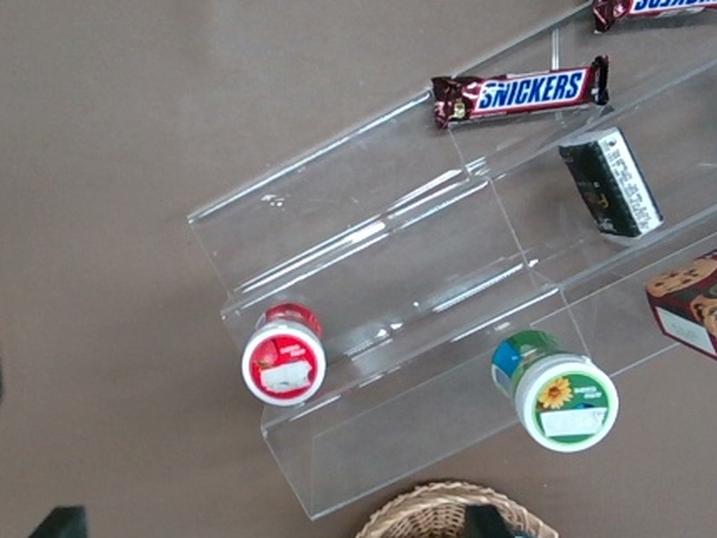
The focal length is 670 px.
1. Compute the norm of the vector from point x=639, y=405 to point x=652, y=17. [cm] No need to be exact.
approx. 33 cm
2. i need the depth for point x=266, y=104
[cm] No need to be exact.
approx. 55 cm
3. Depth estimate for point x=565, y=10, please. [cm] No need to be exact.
approx. 55 cm
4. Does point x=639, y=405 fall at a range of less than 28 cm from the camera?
no
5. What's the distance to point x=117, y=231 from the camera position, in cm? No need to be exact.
approx. 56 cm
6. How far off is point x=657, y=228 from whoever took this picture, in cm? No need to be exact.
approx. 46 cm
